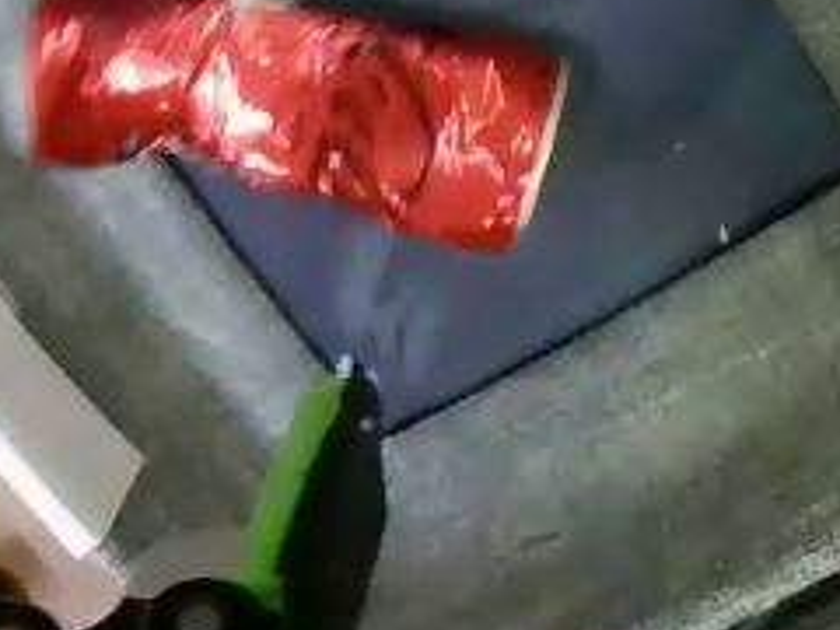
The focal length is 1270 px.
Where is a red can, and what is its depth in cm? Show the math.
Position in the image: (299, 99)
Endpoints: (29, 50), (551, 154)
Apparent size = sqrt((551 - 29)**2 + (154 - 50)**2) = 532 px
True size ~ 12.2 cm
Depth = focal length * true size / apparent size = 1270 * 12.2 / 532 = 29.1 cm
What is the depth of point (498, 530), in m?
0.333
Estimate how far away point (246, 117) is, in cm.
28.2
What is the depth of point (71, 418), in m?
0.280
